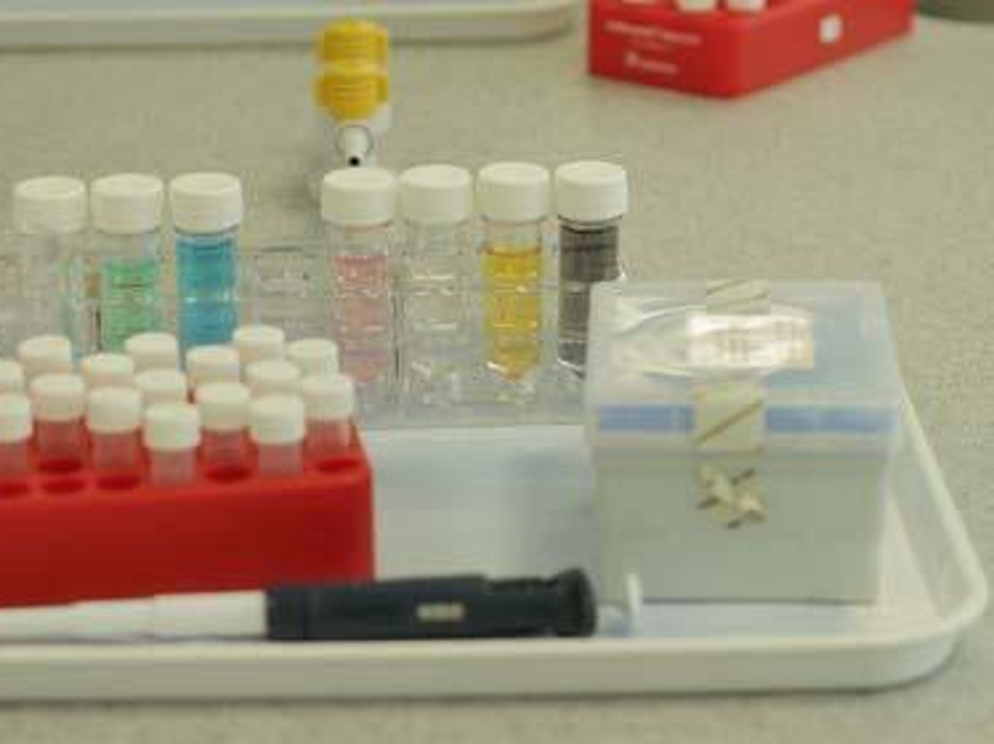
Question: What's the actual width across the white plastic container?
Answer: around 0.3 ft

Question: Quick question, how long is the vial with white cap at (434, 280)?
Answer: around 0.3 ft

